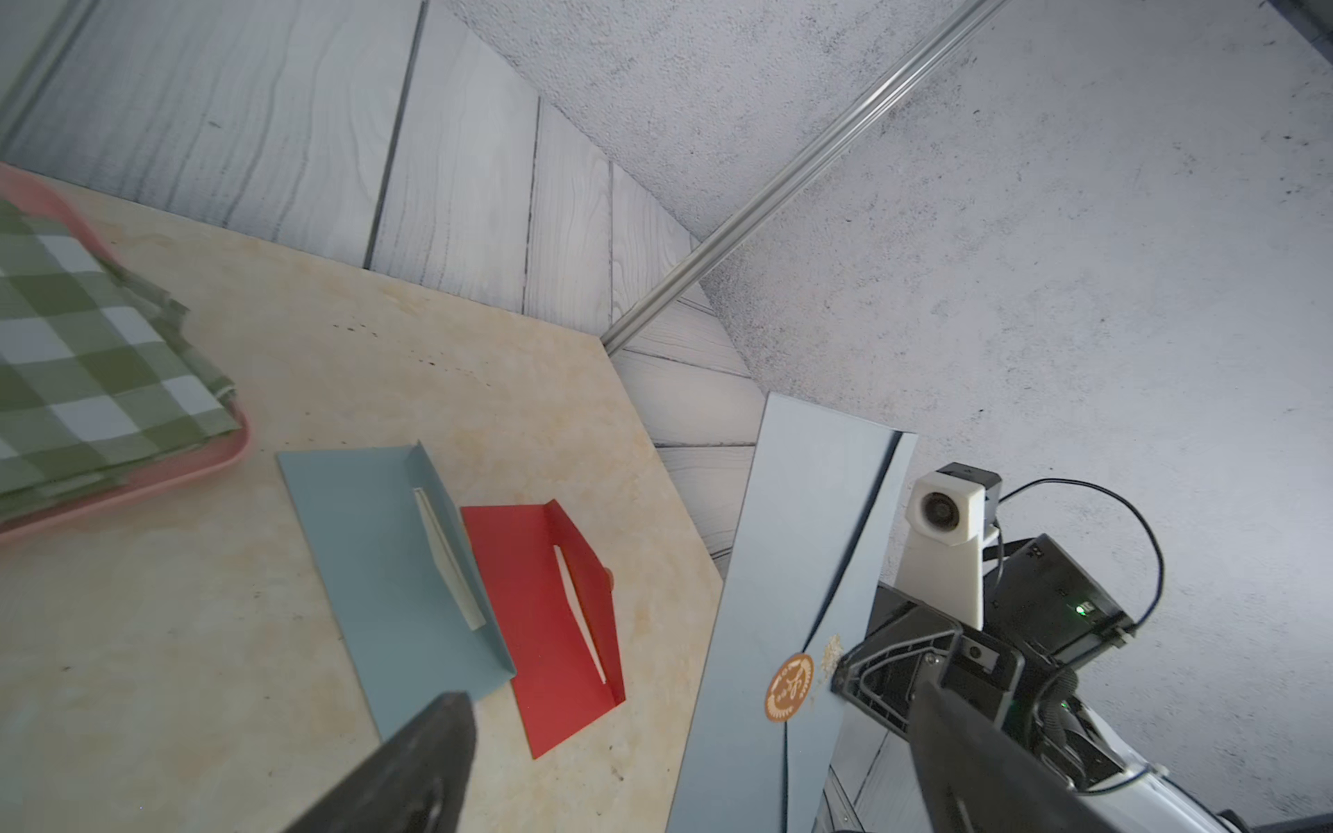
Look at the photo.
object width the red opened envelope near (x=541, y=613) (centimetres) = 11.1
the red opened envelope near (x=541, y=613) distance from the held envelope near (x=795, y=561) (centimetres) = 35.9
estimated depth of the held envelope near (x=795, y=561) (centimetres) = 17.7
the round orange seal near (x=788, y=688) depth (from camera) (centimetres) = 19.3
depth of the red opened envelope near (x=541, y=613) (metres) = 0.462
